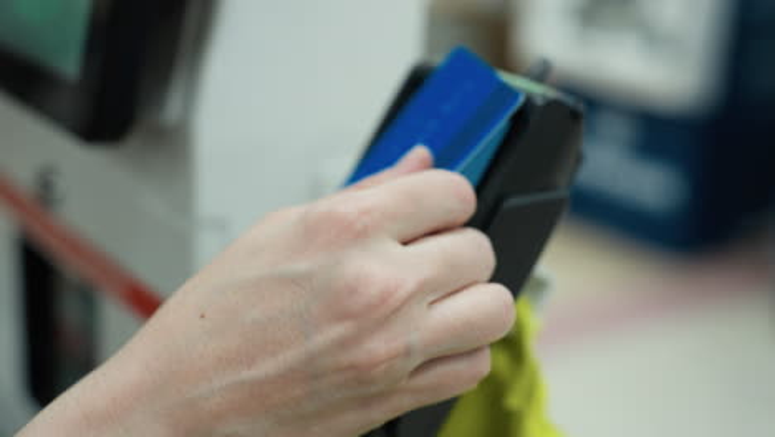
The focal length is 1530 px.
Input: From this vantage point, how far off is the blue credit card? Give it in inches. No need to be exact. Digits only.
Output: 20
